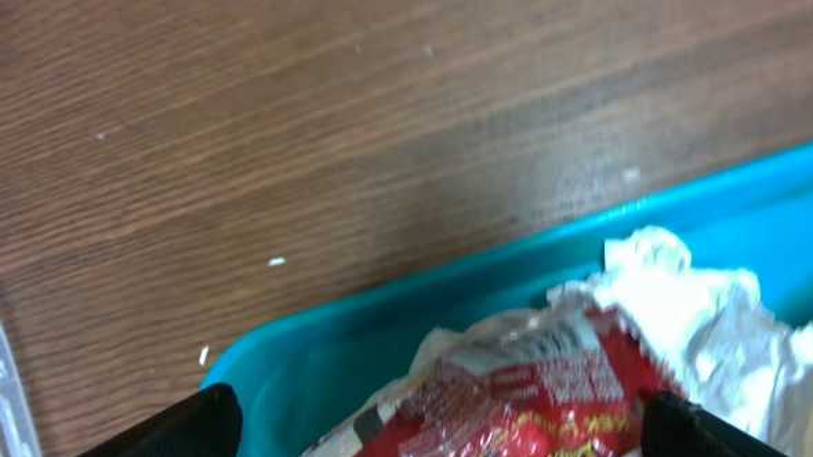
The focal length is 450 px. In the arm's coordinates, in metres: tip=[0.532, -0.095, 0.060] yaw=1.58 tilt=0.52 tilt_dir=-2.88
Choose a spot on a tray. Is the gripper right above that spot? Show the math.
Tray: pixel (780, 218)
Going straight down, the gripper lands at: (444, 396)
Offset right in the picture ≈ 0.100 m
Offset up in the picture ≈ 0.047 m
Picture right, in the arm's axes = (cos(yaw), sin(yaw)) = (cos(1.58), sin(1.58)) = (-0.009, 1.000)
Picture up, in the arm's axes = (-sin(yaw), cos(yaw)) = (-1.000, -0.009)
Move = offset right · picture right + offset up · picture up = 0.100 · (-0.009, 1.000) + 0.047 · (-1.000, -0.009) = (-0.048, 0.100) m
New position = tip + move = (0.532, -0.095) + (-0.048, 0.100) = (0.484, 0.005) m
Distance to move = √((-0.048)² + 0.100²) = 0.111 m
Lined up (within 0.02 m)? 0.111 ≥ 0.02, so no
